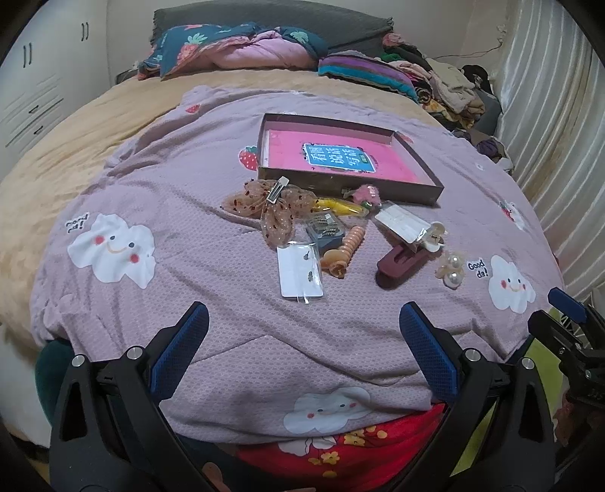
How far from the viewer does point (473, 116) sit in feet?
4.43

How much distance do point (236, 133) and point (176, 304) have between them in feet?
1.13

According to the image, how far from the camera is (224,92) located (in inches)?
22.62

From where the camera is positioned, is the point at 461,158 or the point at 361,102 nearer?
the point at 461,158

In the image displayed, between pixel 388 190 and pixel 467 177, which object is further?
pixel 467 177

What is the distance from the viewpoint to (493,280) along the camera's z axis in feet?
0.89

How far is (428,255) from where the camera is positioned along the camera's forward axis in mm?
274

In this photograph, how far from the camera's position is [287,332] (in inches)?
7.66

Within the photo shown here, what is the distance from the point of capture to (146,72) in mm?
928

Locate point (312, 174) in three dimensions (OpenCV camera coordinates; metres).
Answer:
(0.014, -0.087, 0.297)

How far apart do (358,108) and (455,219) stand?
0.50 meters

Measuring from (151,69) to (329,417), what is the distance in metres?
1.72

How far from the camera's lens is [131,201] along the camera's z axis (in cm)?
26.8

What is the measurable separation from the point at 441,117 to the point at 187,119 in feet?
6.07

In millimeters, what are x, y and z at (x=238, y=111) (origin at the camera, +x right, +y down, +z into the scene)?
(-155, -317, 492)

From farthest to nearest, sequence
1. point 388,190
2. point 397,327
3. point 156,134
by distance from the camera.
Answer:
1. point 156,134
2. point 388,190
3. point 397,327

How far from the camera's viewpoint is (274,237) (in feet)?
0.81

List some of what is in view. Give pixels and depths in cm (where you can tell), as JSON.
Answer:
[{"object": "maroon hair clip", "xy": [403, 261], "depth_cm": 25.5}, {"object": "curtain", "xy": [560, 133]}, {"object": "orange spiral hair tie", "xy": [346, 248]}, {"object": "dotted organza bow clip", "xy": [274, 210], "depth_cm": 25.2}, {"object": "earring card", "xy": [299, 273], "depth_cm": 23.0}, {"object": "purple cloud-print blanket", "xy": [151, 182], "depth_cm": 29.4}]
